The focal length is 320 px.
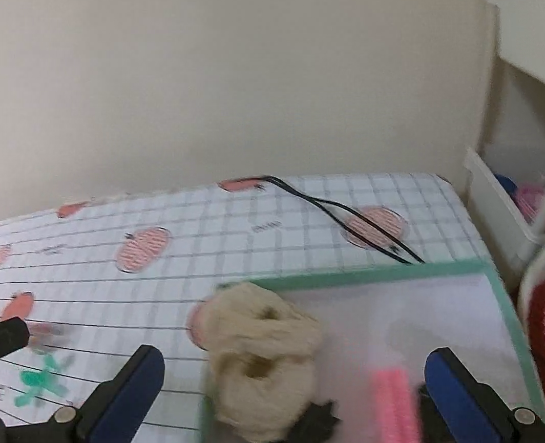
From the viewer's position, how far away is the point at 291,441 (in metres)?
0.135

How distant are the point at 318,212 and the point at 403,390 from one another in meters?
0.188

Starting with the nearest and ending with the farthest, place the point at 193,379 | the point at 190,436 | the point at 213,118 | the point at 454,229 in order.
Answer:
1. the point at 190,436
2. the point at 193,379
3. the point at 454,229
4. the point at 213,118

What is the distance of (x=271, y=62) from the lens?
1.047 feet

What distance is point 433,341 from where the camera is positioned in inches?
7.14

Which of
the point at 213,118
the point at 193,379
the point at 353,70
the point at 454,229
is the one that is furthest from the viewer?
the point at 213,118

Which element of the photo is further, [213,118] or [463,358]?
[213,118]

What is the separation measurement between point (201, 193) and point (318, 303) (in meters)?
0.202

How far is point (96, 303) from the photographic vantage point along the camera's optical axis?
0.256 m

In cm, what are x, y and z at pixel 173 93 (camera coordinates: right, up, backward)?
(-11.9, 15.6, -34.5)

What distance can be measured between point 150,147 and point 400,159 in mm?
325

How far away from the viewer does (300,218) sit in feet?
0.998

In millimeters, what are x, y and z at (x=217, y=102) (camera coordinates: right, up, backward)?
(-66, 142, -351)

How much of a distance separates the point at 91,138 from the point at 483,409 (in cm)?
47.8

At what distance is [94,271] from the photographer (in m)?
0.287

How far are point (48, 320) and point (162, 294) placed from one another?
0.439ft

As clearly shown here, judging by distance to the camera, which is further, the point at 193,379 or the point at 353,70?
the point at 353,70

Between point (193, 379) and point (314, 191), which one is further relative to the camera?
point (314, 191)

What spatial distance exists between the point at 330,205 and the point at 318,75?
0.490ft

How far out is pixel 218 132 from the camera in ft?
1.233

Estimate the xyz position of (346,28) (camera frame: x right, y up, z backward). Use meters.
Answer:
(0.076, 0.210, -0.288)

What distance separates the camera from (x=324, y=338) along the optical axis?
0.198 m

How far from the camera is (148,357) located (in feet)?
0.295
